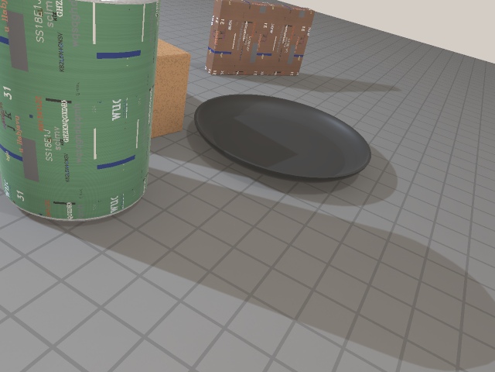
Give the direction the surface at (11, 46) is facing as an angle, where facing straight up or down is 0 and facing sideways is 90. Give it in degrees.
90°
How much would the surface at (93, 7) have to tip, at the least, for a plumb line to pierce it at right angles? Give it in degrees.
90°
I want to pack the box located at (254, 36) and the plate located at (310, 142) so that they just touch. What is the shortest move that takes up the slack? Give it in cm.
8.8 cm
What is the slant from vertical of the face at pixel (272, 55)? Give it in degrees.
0°
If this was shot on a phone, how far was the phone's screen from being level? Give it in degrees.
58°
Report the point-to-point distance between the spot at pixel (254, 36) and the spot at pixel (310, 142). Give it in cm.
16.8 cm
